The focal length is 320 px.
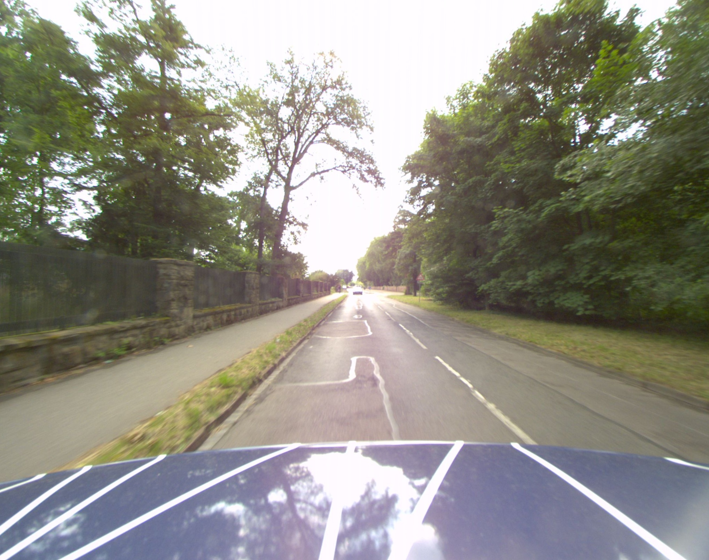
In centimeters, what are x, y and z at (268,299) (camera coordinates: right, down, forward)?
(-470, 105, 1727)

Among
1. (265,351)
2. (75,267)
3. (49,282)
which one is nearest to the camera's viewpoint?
(49,282)

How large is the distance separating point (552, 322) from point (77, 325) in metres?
16.9

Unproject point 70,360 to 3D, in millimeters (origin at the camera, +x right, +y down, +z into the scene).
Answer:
(-4545, 1292, 5032)

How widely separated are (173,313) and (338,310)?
13.8 metres

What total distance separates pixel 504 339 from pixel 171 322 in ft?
33.8

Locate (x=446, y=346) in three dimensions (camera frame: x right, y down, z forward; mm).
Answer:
(2714, 1956, 9301)

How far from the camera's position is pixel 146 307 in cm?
730

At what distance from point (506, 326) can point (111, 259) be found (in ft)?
49.6

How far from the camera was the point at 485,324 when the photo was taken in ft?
46.7

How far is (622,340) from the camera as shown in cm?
978

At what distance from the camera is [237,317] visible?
39.7 feet

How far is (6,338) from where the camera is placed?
4357 millimetres

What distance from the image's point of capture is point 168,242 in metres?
11.4

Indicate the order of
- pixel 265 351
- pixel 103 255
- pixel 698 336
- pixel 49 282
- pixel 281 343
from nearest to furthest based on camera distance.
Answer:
pixel 49 282 → pixel 265 351 → pixel 281 343 → pixel 698 336 → pixel 103 255

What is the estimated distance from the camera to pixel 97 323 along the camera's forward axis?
5914 mm

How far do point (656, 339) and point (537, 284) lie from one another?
371 cm

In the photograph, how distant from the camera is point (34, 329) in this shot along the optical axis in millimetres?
4725

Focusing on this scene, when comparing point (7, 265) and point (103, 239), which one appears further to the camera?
point (103, 239)

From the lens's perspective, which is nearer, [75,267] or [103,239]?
[75,267]

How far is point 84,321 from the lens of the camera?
561 cm

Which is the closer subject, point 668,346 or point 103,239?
point 668,346

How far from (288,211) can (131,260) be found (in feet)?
60.1
